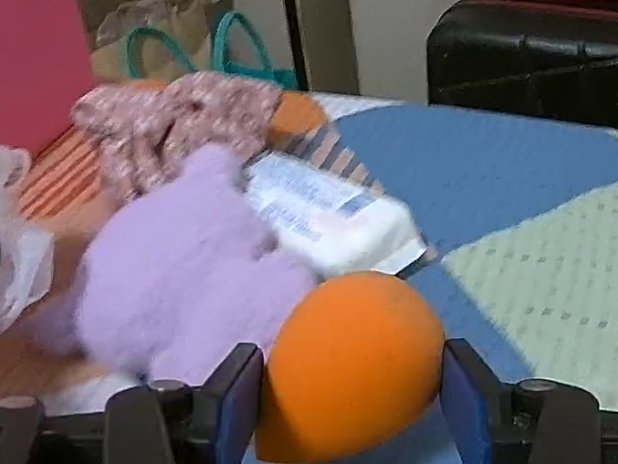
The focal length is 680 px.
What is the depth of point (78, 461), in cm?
9.0
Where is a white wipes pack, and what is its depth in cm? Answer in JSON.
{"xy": [332, 214], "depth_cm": 24.4}
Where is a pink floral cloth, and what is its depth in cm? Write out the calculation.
Position in the image: (168, 122)
Edges: (98, 149), (279, 88)
Size in the image = √((279 − 98)² + (149 − 88)²) = 191 px
Physical size ≈ 8.3 cm
Depth = focal length × physical size ÷ size in the image = 680 × 8.3 ÷ 191 = 29.5 cm
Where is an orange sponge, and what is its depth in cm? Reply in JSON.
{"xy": [350, 364], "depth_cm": 13.2}
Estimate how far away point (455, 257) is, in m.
0.253
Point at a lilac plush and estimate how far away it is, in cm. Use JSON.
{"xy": [186, 268], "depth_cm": 20.7}
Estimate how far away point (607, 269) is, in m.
0.237
